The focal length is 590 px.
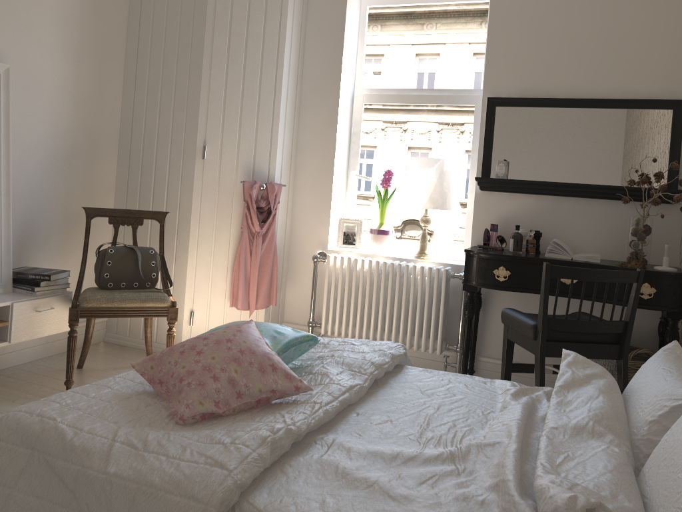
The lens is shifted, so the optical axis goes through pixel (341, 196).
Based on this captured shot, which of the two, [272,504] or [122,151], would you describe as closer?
[272,504]

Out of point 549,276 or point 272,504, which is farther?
point 549,276

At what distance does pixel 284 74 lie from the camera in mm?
3823

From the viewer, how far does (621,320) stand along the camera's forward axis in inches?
100

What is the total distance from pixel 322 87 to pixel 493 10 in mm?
1212

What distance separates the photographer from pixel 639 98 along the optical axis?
3.30 metres

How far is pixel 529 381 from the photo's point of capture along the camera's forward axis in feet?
11.4

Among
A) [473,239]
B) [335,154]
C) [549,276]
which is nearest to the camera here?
[549,276]

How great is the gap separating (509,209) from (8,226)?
9.07 ft

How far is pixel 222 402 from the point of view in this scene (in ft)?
4.77

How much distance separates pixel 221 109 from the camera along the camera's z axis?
3663 mm

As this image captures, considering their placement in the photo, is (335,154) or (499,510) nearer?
(499,510)

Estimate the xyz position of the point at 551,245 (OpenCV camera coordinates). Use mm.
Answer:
(1187, 272, 3321)

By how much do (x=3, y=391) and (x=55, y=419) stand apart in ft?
6.02

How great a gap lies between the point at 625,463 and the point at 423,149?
2.90 meters

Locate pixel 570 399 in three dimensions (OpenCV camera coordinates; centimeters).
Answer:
(65, 58, 167)

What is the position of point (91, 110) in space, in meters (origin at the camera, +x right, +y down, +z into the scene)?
(-1.53, -0.53, 3.60)

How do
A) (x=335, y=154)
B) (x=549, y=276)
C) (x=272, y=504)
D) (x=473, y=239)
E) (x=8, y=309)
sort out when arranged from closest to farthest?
1. (x=272, y=504)
2. (x=549, y=276)
3. (x=8, y=309)
4. (x=473, y=239)
5. (x=335, y=154)

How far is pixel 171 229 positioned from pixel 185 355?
7.28ft

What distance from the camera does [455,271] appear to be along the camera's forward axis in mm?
3656

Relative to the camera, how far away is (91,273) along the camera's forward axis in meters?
3.70

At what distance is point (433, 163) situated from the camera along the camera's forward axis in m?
3.68

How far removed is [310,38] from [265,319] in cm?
193
